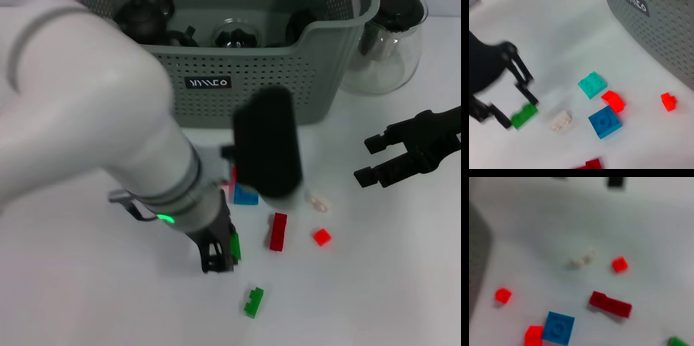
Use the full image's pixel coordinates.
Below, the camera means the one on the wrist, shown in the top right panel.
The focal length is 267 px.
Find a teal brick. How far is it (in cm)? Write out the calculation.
Location: (592, 85)
Endpoints: (584, 91), (602, 77)
Span in pixels = √((602 − 584)² + (91 − 77)²) = 23 px
True span ≈ 3.2 cm
Depth = focal length × true span / span in pixels = 267 × 3.2 / 23 = 37.1 cm
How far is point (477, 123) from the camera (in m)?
0.439
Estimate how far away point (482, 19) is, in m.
0.649
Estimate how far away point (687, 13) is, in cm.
22.6
